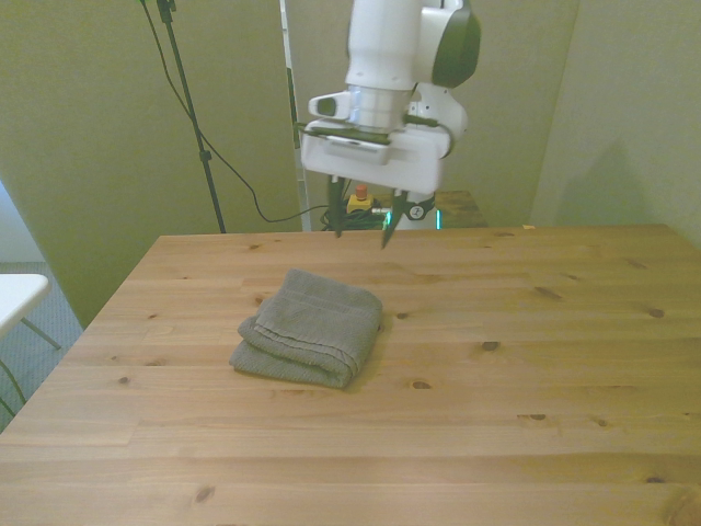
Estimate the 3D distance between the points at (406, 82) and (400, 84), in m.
0.014
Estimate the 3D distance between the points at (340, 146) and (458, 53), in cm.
19.4
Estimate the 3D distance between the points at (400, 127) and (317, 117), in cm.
11.3
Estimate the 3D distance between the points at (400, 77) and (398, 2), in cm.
7.8
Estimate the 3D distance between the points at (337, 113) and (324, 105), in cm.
2.3
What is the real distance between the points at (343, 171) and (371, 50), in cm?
15.9
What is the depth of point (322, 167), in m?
0.614
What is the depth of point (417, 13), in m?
0.502
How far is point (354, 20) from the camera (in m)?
0.511
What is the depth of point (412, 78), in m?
0.603
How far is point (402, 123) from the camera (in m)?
0.561
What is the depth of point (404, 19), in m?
0.493
